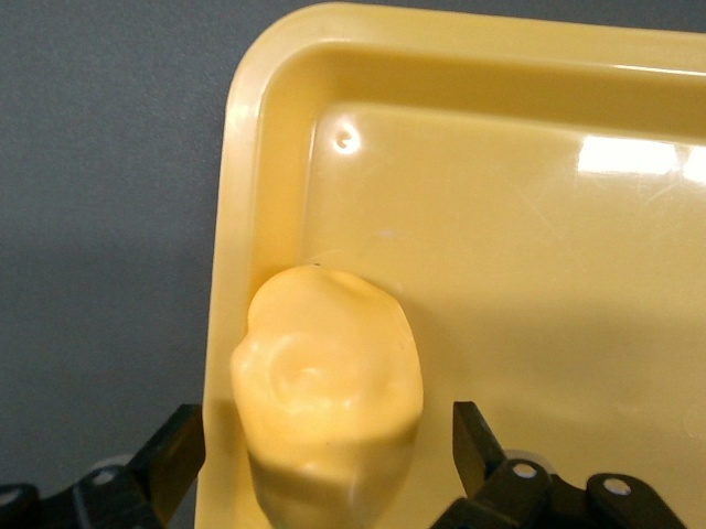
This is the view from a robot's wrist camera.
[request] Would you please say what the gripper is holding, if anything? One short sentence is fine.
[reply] The gripper doesn't appear to be holding anything.
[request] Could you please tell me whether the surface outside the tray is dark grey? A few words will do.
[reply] Yes, it's dark grey.
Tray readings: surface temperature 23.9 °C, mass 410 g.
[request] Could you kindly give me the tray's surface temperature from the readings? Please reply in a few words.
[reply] It's 23.9 °C.
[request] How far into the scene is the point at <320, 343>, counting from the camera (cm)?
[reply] Maybe 12.7 centimetres.
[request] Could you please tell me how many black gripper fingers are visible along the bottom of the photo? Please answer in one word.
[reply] Two
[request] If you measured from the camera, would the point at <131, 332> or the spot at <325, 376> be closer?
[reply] It's the spot at <325, 376>.
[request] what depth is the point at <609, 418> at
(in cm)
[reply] 17.3 centimetres or so.
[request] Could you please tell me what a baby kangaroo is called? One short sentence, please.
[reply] A baby kangaroo is called a joey.
